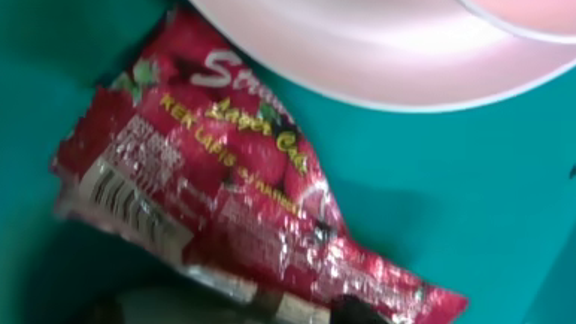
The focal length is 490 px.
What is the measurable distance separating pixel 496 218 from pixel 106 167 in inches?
5.92

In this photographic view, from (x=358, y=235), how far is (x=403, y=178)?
26 millimetres

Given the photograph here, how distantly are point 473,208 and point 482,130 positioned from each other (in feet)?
0.102

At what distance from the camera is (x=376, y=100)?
13.4 centimetres

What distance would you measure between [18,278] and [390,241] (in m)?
0.128

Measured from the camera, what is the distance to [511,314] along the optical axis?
0.222 metres

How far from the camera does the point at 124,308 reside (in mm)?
140

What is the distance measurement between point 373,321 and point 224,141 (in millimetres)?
60

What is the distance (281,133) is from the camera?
0.430 feet

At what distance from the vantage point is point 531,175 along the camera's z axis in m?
0.196

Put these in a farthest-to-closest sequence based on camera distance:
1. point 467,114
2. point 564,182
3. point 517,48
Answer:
point 564,182 → point 467,114 → point 517,48

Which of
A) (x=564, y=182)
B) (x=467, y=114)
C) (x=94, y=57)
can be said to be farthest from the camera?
(x=564, y=182)

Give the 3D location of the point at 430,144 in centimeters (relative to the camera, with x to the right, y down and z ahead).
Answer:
(4.9, -0.6, 17.5)

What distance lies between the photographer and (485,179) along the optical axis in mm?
189

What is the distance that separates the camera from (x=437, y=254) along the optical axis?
195 mm

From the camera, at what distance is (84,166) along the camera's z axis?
4.52 inches

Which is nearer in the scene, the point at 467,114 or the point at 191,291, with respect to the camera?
the point at 191,291

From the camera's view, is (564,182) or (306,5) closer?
(306,5)

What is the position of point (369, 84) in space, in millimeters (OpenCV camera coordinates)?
(22, -21, 136)

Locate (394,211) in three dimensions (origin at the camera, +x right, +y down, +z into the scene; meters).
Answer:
(0.037, 0.017, 0.181)

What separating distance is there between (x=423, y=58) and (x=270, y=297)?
7.9 cm

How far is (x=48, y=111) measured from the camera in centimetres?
12.8

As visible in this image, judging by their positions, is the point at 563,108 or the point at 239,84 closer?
the point at 239,84
